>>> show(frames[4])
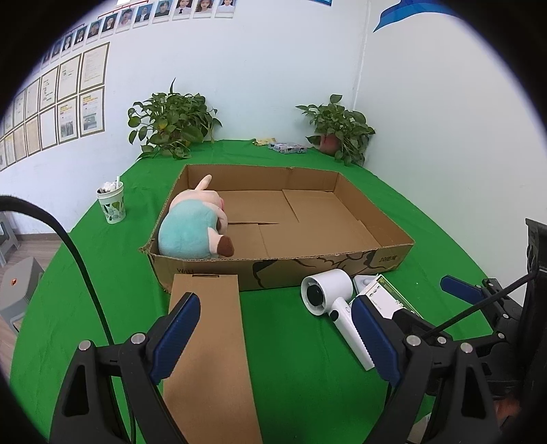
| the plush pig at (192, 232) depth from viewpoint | 25.0cm. |
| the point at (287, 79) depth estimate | 99.7cm. |
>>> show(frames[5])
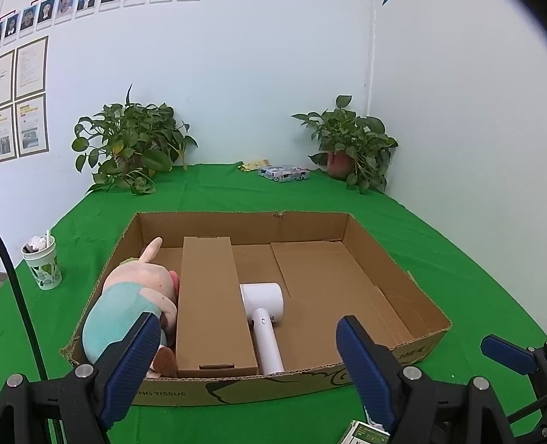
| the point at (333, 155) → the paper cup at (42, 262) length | 115.7cm. |
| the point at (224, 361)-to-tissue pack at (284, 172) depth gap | 84.3cm. |
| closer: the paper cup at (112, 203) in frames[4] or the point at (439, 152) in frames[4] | The paper cup at (112, 203) in frames[4]. |
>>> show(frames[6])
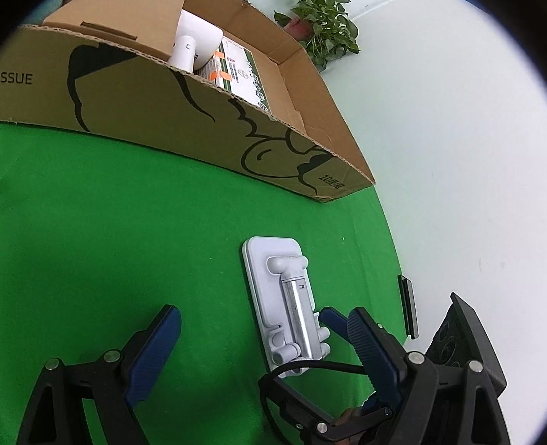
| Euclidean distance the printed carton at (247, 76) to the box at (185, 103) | 12.4cm. |
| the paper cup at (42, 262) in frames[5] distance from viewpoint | 31.8cm. |
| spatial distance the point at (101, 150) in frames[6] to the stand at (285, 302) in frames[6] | 16.7cm. |
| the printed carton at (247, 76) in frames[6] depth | 20.2cm. |
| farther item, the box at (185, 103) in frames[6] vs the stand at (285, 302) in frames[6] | The stand. |
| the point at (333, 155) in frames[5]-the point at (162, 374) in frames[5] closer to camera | The point at (162, 374) in frames[5]. |
